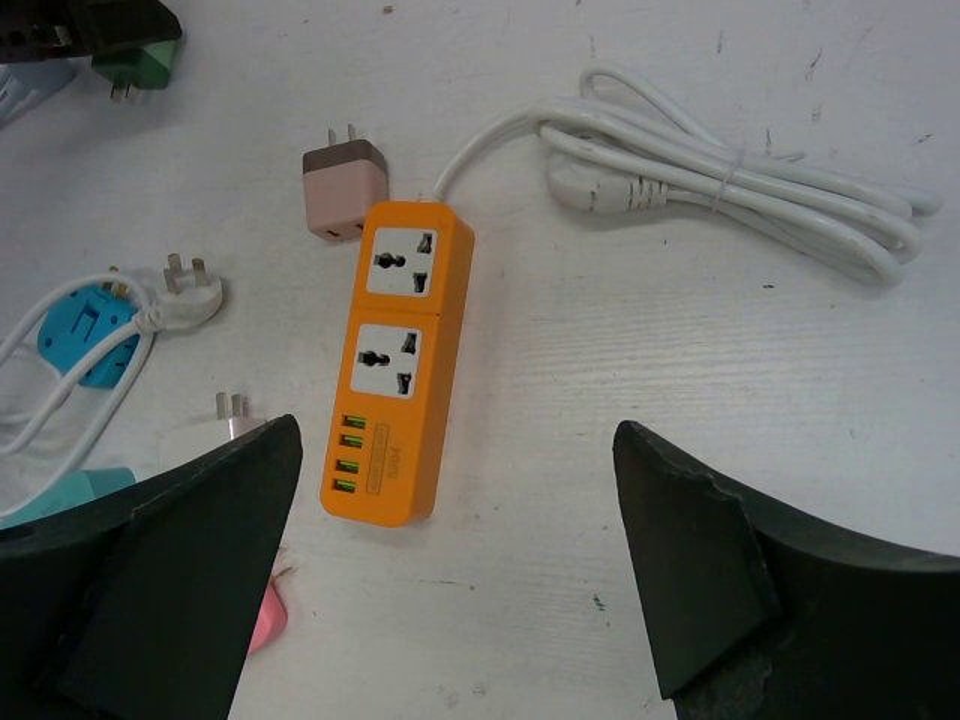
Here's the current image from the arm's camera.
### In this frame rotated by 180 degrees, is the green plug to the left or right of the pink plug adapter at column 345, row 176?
right

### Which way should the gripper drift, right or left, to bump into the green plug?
left

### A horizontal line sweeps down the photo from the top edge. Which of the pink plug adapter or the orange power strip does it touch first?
the pink plug adapter

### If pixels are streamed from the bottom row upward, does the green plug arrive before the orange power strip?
no

